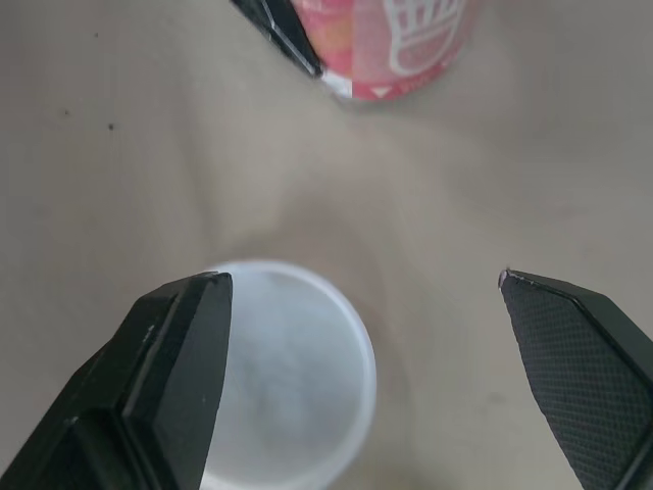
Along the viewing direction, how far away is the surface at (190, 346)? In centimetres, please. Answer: 6.9 cm.
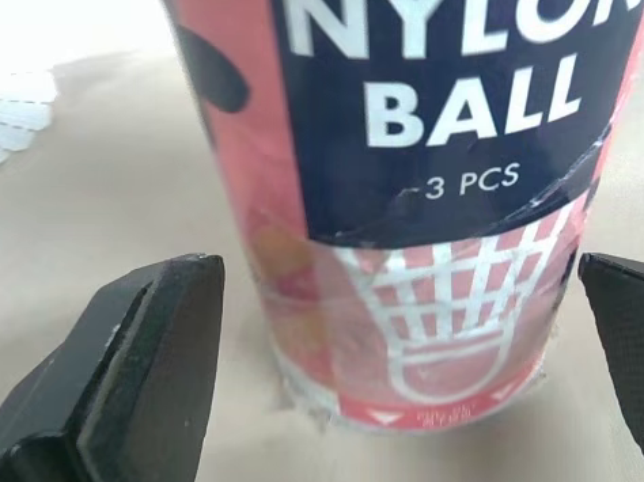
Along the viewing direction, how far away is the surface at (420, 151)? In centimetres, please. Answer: 6.1 cm.
